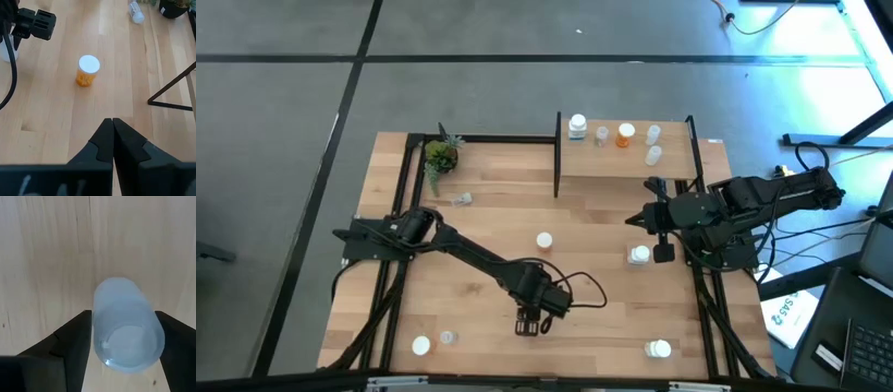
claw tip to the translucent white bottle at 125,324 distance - 2.6 cm.
